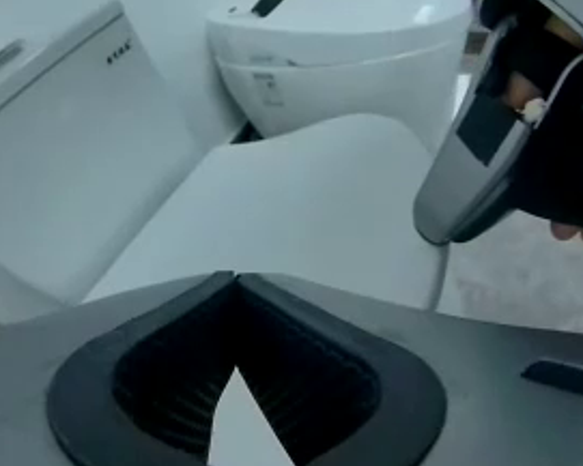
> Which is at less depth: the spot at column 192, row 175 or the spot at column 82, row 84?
The spot at column 82, row 84 sits closer.
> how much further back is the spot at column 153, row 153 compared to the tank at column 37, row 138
Just about 15.3 centimetres.
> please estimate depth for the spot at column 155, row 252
I'd estimate 43.1 centimetres.
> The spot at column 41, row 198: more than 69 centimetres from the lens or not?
no
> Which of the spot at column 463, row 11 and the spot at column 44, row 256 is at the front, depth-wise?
Pretty sure it's the spot at column 44, row 256.
